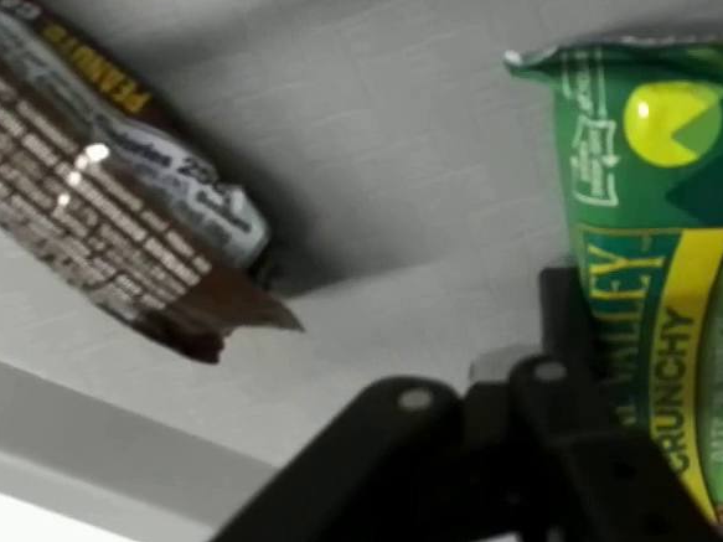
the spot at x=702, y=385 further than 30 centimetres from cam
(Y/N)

N

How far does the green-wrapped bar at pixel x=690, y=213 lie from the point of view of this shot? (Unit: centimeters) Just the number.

13.5

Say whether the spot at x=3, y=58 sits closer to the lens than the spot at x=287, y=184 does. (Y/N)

Y

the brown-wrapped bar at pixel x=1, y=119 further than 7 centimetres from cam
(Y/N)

Y

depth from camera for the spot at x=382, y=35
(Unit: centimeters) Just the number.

15.4

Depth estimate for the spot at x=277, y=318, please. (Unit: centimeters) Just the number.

15.8

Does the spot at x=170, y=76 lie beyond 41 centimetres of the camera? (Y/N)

N

